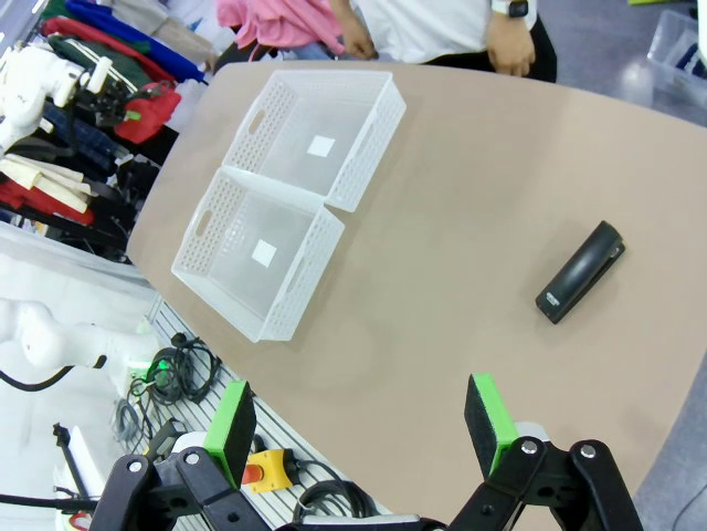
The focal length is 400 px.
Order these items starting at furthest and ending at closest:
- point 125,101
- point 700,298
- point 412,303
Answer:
point 125,101, point 412,303, point 700,298

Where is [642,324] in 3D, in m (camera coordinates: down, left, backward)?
(0.054, -0.304, -0.344)

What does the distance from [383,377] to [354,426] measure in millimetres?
77

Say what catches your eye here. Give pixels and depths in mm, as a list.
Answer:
- baskets [318, 247]: 555 mm
- stapler [580, 285]: 359 mm

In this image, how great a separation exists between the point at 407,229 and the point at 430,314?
0.399 feet

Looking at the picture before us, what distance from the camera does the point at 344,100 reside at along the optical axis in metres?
0.668

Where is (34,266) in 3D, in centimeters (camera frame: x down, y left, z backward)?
(-3.4, 150.2, -146.1)

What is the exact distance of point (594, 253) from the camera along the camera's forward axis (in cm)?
34.8

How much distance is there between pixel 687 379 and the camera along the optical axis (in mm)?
300

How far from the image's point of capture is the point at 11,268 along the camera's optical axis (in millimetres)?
1345

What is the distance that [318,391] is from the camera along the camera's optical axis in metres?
0.540

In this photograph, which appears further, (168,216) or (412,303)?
(168,216)

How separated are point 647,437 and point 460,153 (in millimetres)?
424

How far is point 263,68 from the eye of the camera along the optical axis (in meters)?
0.865

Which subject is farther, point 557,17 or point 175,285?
point 557,17

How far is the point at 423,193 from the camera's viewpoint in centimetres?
53.4

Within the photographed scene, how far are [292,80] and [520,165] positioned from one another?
45.3 cm

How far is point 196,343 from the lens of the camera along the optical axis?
2.984 feet
